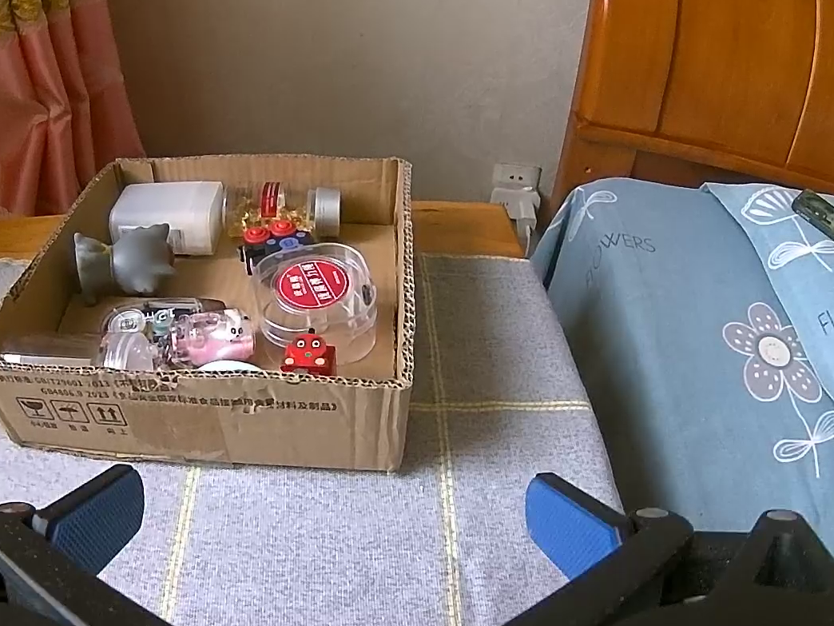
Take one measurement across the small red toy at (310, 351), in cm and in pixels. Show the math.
Physical span ≈ 2.6 cm
Endpoints: (286, 349), (333, 354)
Span in the image = √((333 − 286)² + (354 − 349)²) = 47 px
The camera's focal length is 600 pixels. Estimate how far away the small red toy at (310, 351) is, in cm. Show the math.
Distance = focal length × physical span ÷ span in the image = 600 × 2.6 ÷ 47 = 33.2 cm
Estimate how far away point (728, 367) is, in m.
0.532
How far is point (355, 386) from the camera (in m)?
0.283
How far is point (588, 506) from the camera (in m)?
0.105
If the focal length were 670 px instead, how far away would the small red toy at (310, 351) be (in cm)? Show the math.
Distance = focal length × physical span ÷ span in the image = 670 × 2.6 ÷ 47 = 37.1 cm
